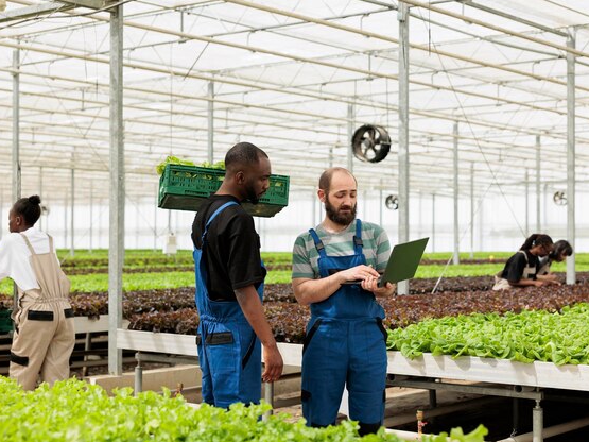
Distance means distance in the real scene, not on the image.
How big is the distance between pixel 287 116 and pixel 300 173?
16310mm

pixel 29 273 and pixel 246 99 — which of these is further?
pixel 246 99

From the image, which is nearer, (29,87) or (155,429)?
(155,429)

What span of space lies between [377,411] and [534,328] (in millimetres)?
2522

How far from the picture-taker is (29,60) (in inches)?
682

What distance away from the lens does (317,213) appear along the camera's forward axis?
49.3 meters

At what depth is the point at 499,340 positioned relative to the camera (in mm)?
5592

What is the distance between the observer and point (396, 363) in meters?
5.90

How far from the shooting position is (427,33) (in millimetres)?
14952

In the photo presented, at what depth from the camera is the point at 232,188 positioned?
3906mm

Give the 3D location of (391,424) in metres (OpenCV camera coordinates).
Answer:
(0.77, 1.63, 7.35)

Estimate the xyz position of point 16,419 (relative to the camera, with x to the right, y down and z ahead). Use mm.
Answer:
(-871, 620, 2863)

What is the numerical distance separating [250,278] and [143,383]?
4711mm

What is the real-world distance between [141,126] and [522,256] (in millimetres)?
19340

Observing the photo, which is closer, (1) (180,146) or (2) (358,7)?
(2) (358,7)

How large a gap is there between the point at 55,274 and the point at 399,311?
2939 mm

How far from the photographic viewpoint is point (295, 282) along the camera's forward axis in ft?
13.7

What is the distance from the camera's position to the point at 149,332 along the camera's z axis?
23.9 feet

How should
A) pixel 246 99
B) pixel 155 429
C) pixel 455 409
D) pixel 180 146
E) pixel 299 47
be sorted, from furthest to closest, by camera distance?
pixel 180 146 > pixel 246 99 > pixel 299 47 > pixel 455 409 > pixel 155 429

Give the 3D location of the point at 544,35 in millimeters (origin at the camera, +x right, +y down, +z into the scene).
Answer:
(4169, -3083, 15272)

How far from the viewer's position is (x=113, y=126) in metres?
7.78

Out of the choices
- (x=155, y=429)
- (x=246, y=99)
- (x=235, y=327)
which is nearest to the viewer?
(x=155, y=429)

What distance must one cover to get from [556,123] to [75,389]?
78.7ft
